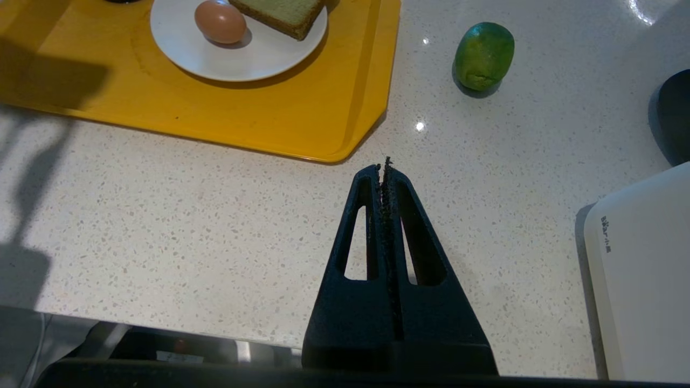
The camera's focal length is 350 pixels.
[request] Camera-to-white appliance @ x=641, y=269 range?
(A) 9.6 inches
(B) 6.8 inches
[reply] A
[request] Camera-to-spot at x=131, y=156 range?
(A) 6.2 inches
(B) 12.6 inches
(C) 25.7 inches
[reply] B
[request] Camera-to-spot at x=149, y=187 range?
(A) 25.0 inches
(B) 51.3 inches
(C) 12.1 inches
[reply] C
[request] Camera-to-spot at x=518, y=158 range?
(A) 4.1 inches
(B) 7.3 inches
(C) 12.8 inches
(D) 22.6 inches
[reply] C
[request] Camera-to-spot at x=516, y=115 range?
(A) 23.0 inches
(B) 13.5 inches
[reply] B
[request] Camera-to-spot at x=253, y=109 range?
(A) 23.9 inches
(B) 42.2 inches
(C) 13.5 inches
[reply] C
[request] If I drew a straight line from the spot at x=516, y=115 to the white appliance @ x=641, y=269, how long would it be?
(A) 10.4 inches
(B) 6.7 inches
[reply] B
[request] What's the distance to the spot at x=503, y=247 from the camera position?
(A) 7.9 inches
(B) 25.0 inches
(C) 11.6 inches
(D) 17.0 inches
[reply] C
